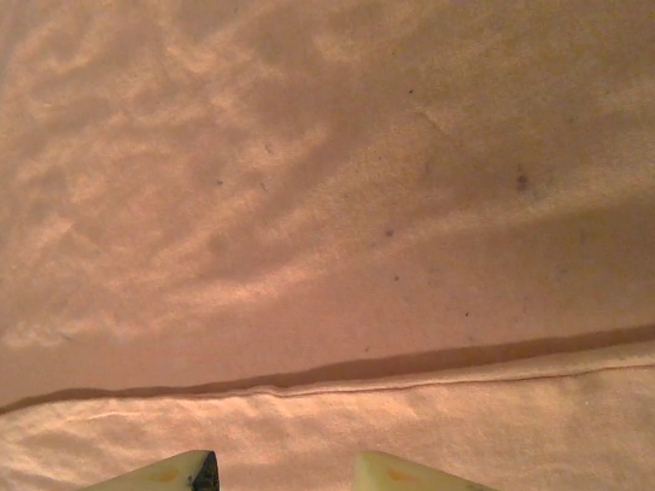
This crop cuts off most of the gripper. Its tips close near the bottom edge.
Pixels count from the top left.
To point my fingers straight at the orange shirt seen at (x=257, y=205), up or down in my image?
Up.

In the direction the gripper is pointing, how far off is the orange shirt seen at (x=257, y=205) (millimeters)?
95 mm.

